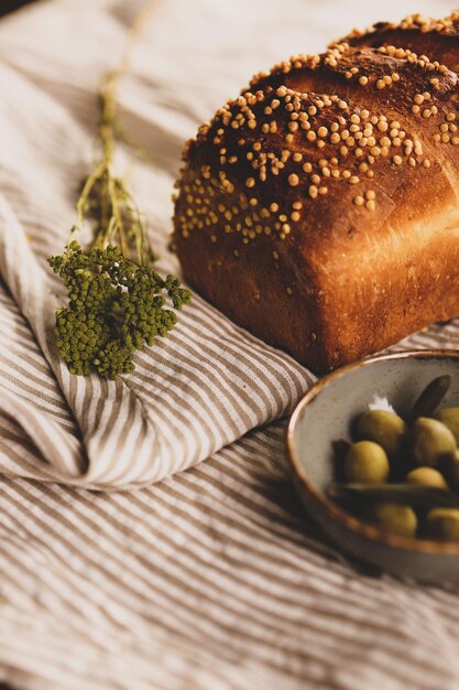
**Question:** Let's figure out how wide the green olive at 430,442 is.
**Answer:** It measures about 19 millimeters.

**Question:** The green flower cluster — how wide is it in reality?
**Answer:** 60 millimeters

